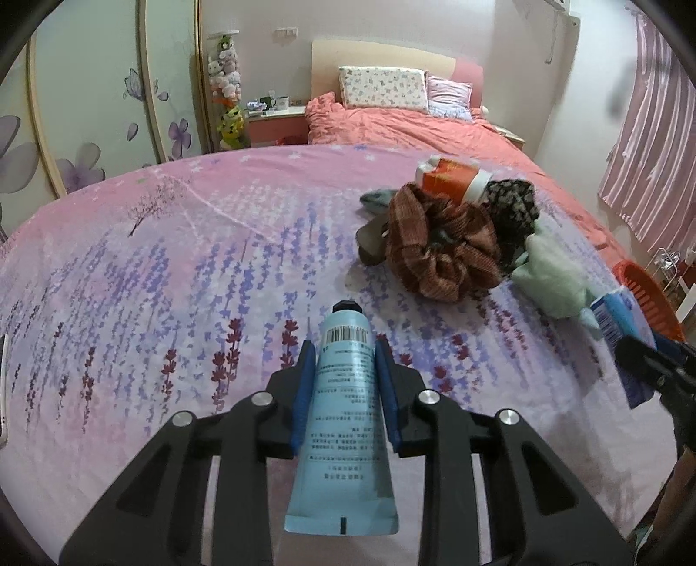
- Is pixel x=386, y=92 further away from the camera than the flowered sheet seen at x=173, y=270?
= Yes
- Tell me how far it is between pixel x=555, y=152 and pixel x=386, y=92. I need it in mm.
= 2049
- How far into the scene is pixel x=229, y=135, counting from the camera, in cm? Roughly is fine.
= 165
